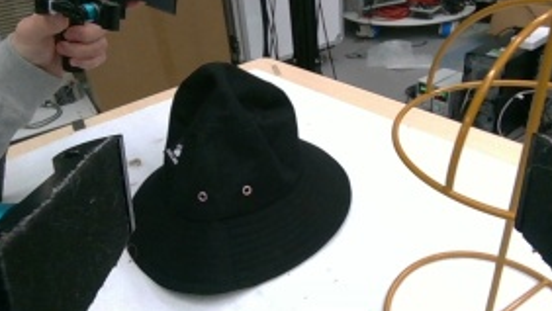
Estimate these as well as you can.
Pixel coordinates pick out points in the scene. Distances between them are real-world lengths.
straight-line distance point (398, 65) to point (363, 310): 2.32 metres
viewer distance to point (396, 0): 2.91 metres
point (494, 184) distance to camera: 0.49 metres
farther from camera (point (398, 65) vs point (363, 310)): Point (398, 65)
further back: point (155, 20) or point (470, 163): Point (155, 20)
